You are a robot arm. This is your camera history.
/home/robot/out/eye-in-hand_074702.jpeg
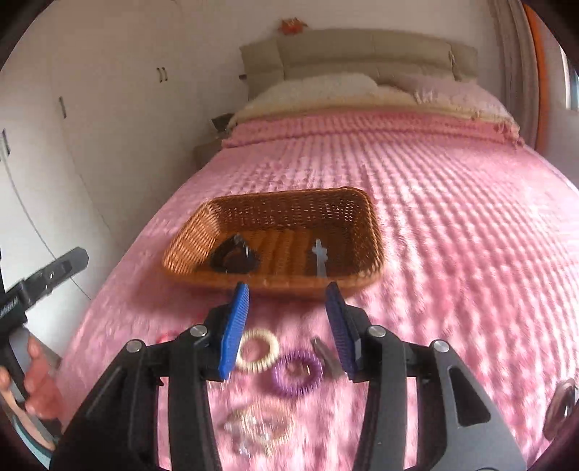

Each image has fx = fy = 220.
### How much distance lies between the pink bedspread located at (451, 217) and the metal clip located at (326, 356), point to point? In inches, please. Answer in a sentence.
Going straight from the pink bedspread located at (451, 217) to the metal clip located at (326, 356) covers 12.9in.

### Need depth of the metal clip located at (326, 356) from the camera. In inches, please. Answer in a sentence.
The metal clip located at (326, 356) has a depth from the camera of 8.1in.

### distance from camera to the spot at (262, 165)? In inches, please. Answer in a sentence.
From where the picture was taken, the spot at (262, 165) is about 25.2in away.

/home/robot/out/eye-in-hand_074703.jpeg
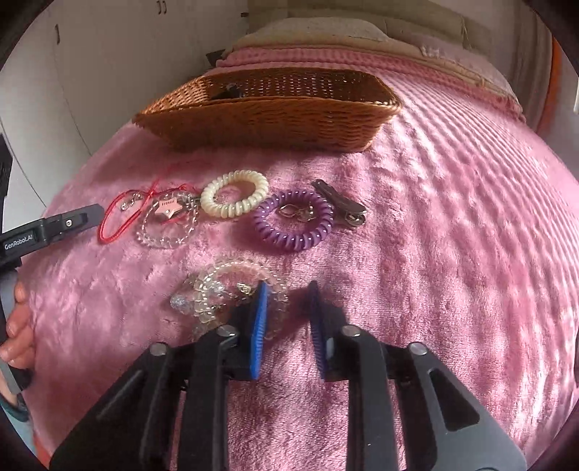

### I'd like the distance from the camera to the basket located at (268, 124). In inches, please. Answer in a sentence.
The scene depth at the basket located at (268, 124) is 7.1in.

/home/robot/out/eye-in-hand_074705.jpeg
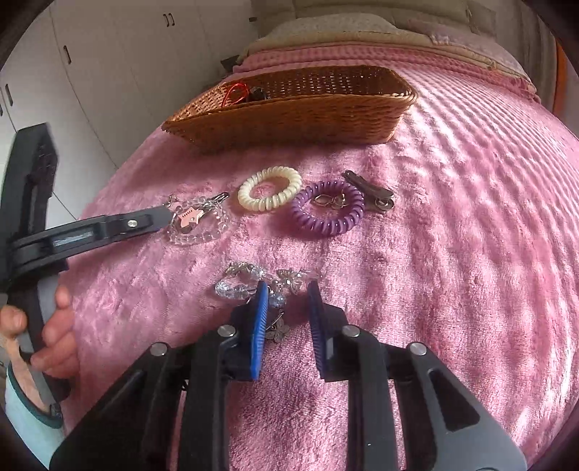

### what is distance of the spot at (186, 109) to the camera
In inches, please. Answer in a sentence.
Measured from the camera, the spot at (186, 109) is 9.9in away.

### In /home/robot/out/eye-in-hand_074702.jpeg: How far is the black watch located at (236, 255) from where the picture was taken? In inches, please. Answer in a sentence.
From where the picture was taken, the black watch located at (236, 255) is about 11.6in away.

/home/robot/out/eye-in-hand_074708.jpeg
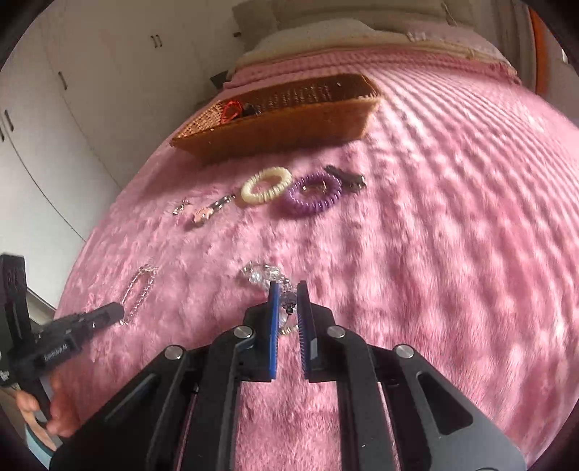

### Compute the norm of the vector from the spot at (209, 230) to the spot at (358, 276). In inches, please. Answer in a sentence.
The distance separating the spot at (209, 230) and the spot at (358, 276) is roughly 5.9in.

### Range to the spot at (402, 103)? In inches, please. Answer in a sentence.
The spot at (402, 103) has a depth from the camera of 12.3in.

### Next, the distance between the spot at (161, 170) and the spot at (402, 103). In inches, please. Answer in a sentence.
Going straight from the spot at (161, 170) to the spot at (402, 103) covers 18.4in.

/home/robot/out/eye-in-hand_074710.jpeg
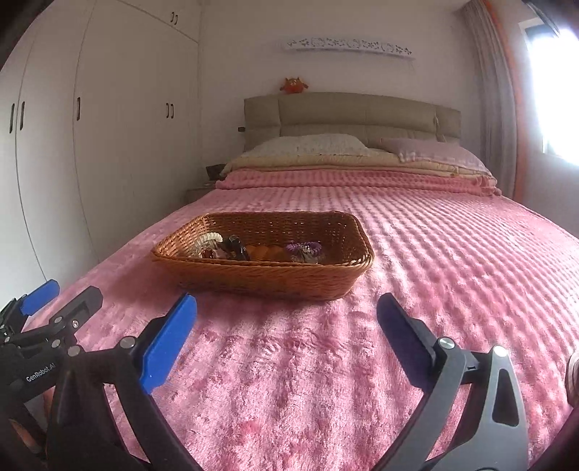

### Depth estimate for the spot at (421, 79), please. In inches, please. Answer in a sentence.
From the lens, the spot at (421, 79) is about 53.6in away.

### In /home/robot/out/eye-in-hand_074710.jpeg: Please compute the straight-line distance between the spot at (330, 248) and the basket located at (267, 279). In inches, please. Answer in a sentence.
The spot at (330, 248) and the basket located at (267, 279) are 6.7in apart.

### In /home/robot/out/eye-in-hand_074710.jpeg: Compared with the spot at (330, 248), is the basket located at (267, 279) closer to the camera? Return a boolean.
true

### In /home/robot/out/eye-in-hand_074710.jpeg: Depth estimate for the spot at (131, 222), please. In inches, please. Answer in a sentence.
The camera sees the spot at (131, 222) at a depth of 44.7in.

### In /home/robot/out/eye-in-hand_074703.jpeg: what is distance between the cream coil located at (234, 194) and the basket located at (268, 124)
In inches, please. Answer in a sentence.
The direct distance between the cream coil located at (234, 194) and the basket located at (268, 124) works out to 2.8in.

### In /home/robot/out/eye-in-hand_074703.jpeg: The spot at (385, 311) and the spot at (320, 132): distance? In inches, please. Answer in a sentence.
The direct distance between the spot at (385, 311) and the spot at (320, 132) works out to 6.1in.

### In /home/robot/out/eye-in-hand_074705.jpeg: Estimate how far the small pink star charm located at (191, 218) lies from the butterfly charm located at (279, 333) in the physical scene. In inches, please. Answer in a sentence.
The segment joining the butterfly charm located at (279, 333) and the small pink star charm located at (191, 218) has a length of 5.2in.

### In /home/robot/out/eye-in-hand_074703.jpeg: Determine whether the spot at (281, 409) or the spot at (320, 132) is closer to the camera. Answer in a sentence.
From the camera's viewpoint, the closer of the spot at (281, 409) and the spot at (320, 132) is the spot at (281, 409).

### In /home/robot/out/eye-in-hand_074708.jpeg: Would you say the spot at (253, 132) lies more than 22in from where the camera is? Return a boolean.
false

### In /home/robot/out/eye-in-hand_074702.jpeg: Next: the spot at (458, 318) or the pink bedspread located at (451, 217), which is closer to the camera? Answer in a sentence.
Between the pink bedspread located at (451, 217) and the spot at (458, 318), the nearer to the camera turns out to be the spot at (458, 318).

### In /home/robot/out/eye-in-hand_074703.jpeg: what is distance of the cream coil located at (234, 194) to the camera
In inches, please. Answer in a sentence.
Seen from the camera, the cream coil located at (234, 194) lies at a depth of 7.0in.

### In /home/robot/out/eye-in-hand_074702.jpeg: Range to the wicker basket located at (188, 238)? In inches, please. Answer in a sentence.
The wicker basket located at (188, 238) lies at roughly 13.1in from the camera.

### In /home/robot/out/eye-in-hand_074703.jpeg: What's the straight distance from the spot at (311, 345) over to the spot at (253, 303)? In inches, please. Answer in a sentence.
In the real scene, the spot at (311, 345) and the spot at (253, 303) are separated by 1.5in, point to point.

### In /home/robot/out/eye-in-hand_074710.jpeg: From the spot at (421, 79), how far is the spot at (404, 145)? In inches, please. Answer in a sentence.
The spot at (421, 79) and the spot at (404, 145) sit about 41.1in from each other.

